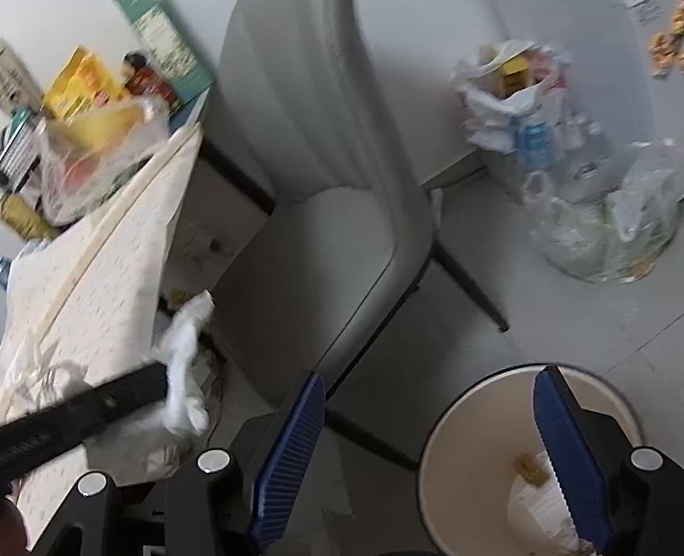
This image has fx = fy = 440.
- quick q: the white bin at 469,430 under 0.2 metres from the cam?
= No.
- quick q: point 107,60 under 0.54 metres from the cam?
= No.
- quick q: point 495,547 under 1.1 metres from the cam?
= Yes.
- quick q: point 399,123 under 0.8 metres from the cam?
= No.
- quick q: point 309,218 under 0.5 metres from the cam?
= No.
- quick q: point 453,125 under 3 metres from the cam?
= Yes.
